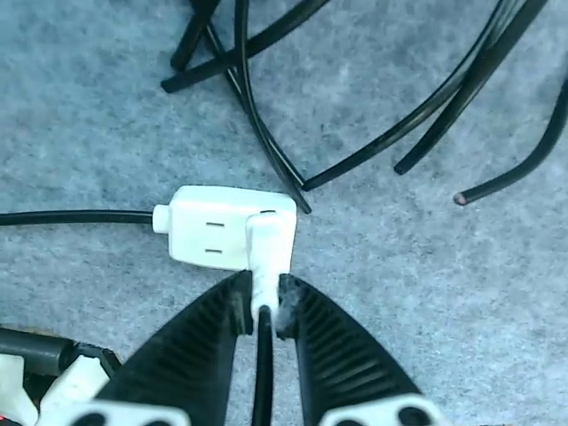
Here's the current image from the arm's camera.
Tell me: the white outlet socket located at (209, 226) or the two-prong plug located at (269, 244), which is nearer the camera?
The two-prong plug
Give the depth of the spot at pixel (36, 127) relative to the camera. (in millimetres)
Approx. 154 millimetres
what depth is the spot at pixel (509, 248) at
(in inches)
Approx. 7.0 inches
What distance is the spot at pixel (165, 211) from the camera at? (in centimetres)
Approx. 15.8 centimetres
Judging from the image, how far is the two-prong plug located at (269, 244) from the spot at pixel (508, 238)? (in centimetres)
Approx. 11.1 centimetres
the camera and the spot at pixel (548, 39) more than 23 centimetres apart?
No
